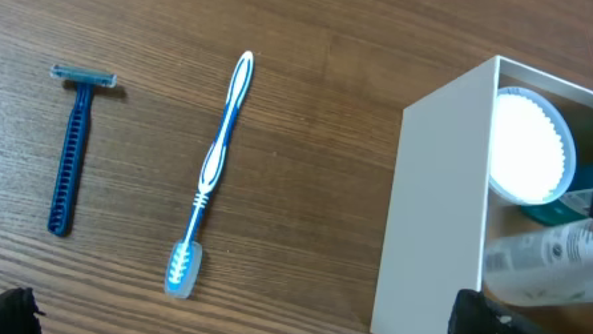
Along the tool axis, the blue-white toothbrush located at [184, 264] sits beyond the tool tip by 0.15 metres.
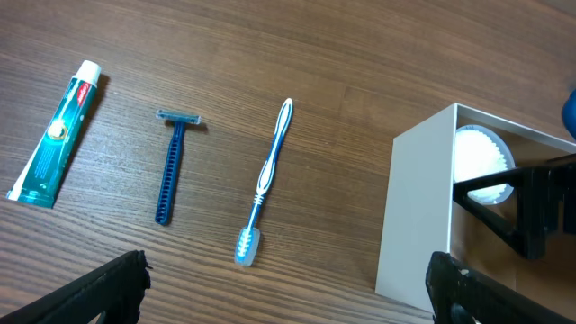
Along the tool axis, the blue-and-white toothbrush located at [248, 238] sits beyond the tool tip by 0.15 metres.
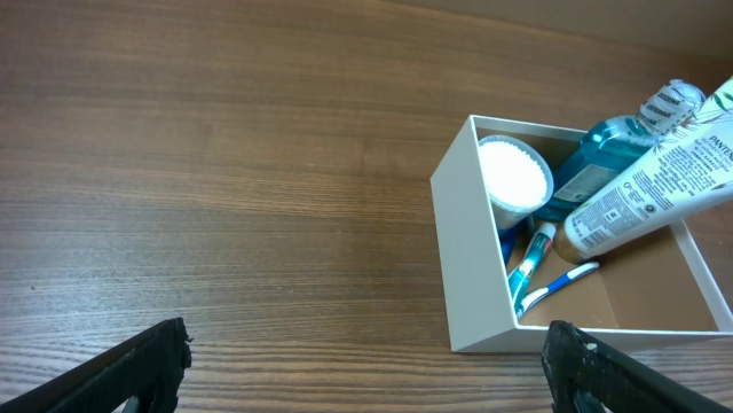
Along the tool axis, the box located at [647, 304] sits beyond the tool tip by 0.20 metres.
